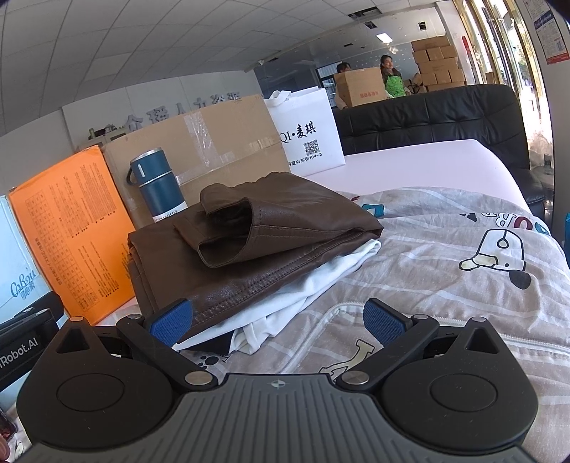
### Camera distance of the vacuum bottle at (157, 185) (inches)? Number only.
15.4

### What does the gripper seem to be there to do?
It may be getting ready to handle or fold the clothing in front of it.

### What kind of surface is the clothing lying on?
It's lying on a grey fabric with cartoon drawings printed on it.

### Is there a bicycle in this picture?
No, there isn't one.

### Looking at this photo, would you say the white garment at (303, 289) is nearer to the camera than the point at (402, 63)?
yes

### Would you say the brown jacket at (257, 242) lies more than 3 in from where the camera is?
yes

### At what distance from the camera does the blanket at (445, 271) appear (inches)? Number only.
7.5

